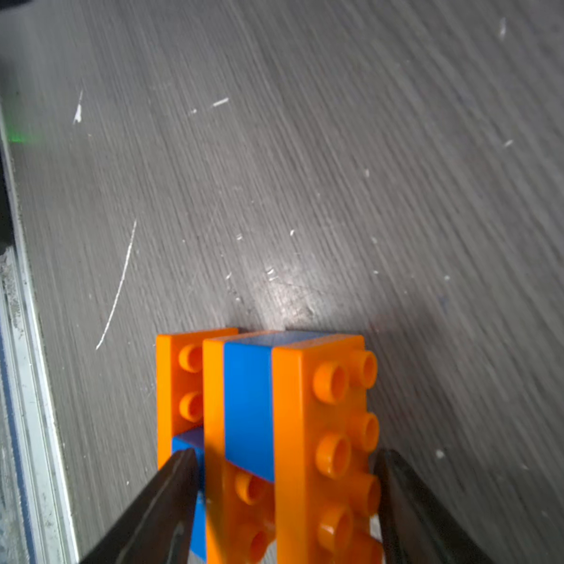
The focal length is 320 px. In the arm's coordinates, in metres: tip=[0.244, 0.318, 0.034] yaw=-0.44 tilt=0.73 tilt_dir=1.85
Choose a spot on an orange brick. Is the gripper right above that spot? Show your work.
Orange brick: pixel (325, 371)
Spot straight below the gripper: (296, 463)
Gap right in the picture: about 0.017 m
Gap up in the picture: about 0.030 m
Picture right, in the arm's axes = (cos(yaw), sin(yaw)) = (cos(-0.44), sin(-0.44)) = (0.905, -0.426)
Picture up, in the arm's axes = (-sin(yaw), cos(yaw)) = (0.426, 0.905)
Move = gap right * picture right + gap up * picture up = 0.017 * (0.905, -0.426) + 0.030 * (0.426, 0.905) = (0.028, 0.020) m
Goal = tip + move = (0.244, 0.318) + (0.028, 0.020) = (0.272, 0.338) m
Length of the move = sqrt(0.028^2 + 0.020^2) = 0.034 m
Lined up (within 0.02 m)? 0.034 >= 0.02, so no
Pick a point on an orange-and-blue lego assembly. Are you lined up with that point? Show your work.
Orange-and-blue lego assembly: pixel (287, 431)
Spot straight below the gripper: (296, 463)
Gap right in the picture: about 0.009 m (measured parallel to the ground, though from here the point appears left of the landing spot)
Gap up in the picture: about 0.016 m
Picture right, in the arm's axes = (cos(yaw), sin(yaw)) = (cos(-0.44), sin(-0.44)) = (0.905, -0.426)
Picture up, in the arm's axes = (-sin(yaw), cos(yaw)) = (0.426, 0.905)
Move = gap right * picture right + gap up * picture up = 0.009 * (0.905, -0.426) + 0.016 * (0.426, 0.905) = (0.015, 0.011) m
Goal = tip + move = (0.244, 0.318) + (0.015, 0.011) = (0.259, 0.329) m
Length of the move = sqrt(0.015^2 + 0.011^2) = 0.019 m
Lined up (within 0.02 m)? 0.019 < 0.02, so yes
